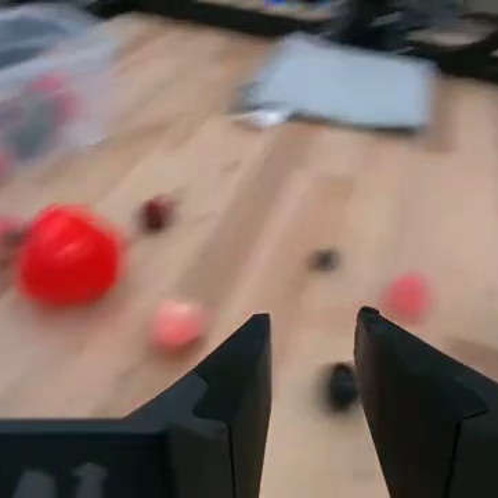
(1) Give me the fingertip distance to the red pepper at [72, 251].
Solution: 18.1 centimetres
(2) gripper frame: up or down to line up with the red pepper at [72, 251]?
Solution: down
